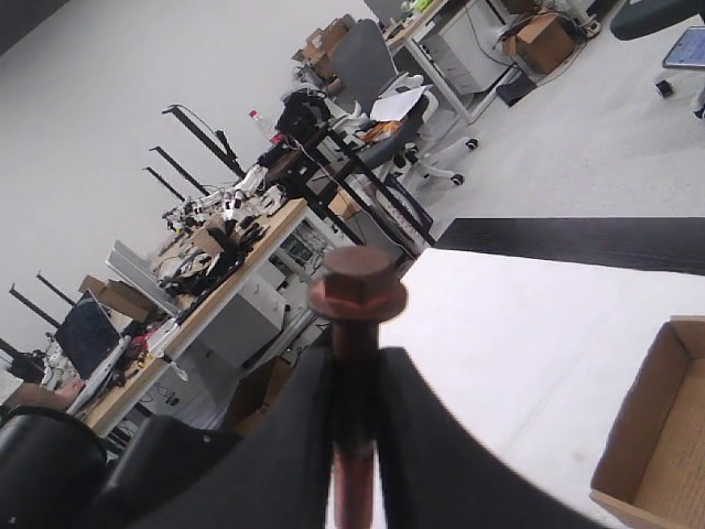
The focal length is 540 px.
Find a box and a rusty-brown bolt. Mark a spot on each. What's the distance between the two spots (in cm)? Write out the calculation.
Box: pixel (542, 43), depth ≈ 323.7 cm
Rusty-brown bolt: pixel (360, 294), depth ≈ 9.7 cm
Offset across the image ≈ 162.6 cm
Depth offset = 323.7 - 9.7 = 314.0 cm
Distance = √(offset across the image² + depth offset²) = √(162.6² + 314.0²) = 353.6 cm
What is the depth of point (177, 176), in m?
4.825
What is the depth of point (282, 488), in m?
0.068
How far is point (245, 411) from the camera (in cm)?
223.9
